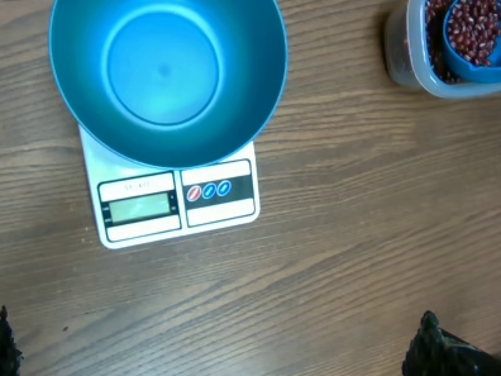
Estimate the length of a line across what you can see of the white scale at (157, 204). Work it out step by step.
Physical size ≈ 15.0 cm
Edge pixels: (91, 190), (254, 163)
Apparent size = sqrt((254 - 91)^2 + (190 - 163)^2) = 165 px
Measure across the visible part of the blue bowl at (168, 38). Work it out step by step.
Physical size ≈ 16.4 cm
Edge pixels: (53, 68), (286, 68)
Apparent size = 286 - 53 = 233 px
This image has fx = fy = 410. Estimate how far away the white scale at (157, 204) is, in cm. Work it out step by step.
Distance = focal length * physical size / apparent size = 410 * 15.0 / 165 = 37.3 cm
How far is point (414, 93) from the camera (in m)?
0.452
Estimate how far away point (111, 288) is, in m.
0.385
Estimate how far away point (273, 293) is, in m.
0.427
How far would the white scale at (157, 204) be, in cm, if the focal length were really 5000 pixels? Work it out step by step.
Distance = focal length * physical size / apparent size = 5000 * 15.0 / 165 = 454.5 cm
